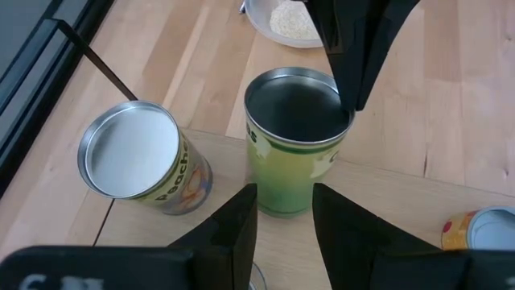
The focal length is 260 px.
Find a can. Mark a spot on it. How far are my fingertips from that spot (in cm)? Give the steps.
Where the fingertips would meet: pixel (283, 193), depth ≈ 11.0 cm
Can: pixel (142, 164), depth ≈ 16.9 cm
Forward = object depth - fingertip depth = 16.9 - 11.0 = 5.9 cm
Right of the fingertips ≈ -8.7 cm
Down from the fingertips ≈ -0.8 cm
Straight-line distance = √(forward² + right² + down²) = √(5.9² + (-8.7)² + (-0.8)²) = 10.5 cm
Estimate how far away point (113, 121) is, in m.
0.18
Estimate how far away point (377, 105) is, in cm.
33.0
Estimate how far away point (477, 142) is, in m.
0.31
